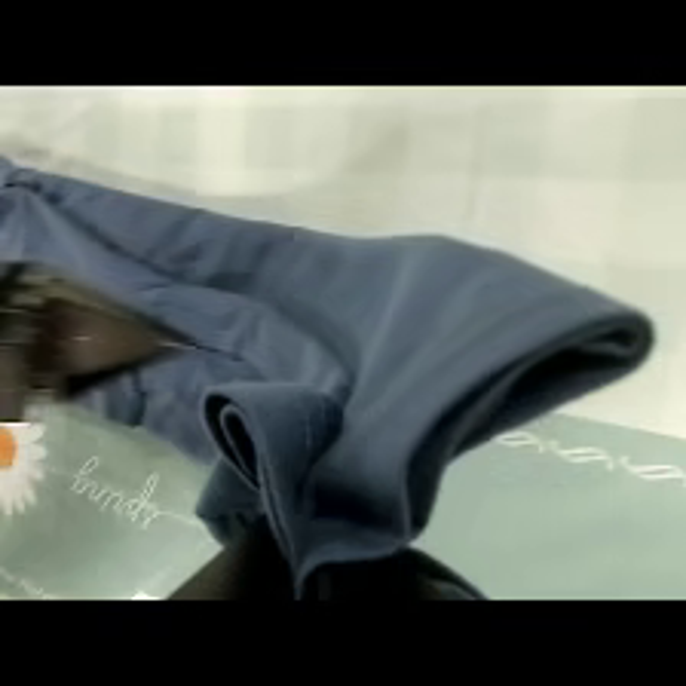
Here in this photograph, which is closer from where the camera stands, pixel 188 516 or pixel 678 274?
pixel 678 274

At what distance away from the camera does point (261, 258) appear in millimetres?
464

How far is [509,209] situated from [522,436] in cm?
12.2

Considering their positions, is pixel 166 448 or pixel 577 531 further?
pixel 166 448

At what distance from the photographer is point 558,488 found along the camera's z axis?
0.373m

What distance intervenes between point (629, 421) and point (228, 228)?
0.904ft

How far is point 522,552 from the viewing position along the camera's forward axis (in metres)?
0.386

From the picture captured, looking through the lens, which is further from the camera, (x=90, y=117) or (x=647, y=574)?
(x=90, y=117)

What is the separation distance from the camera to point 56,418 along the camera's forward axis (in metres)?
0.582

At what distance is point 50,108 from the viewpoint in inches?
21.98

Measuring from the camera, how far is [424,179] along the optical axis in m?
0.399

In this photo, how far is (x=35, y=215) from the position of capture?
21.51 inches

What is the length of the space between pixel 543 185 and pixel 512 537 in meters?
0.190

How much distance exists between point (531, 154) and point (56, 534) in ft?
1.527

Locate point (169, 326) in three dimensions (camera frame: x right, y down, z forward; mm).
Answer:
(-89, -38, 488)

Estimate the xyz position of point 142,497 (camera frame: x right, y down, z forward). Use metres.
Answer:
(-0.119, 0.089, 0.535)

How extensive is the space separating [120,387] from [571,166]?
0.335 m

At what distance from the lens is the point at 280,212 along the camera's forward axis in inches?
17.85

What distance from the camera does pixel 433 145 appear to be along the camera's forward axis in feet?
1.293

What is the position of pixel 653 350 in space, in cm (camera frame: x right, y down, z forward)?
(17.4, -1.5, 34.4)

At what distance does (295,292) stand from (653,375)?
21.0 cm
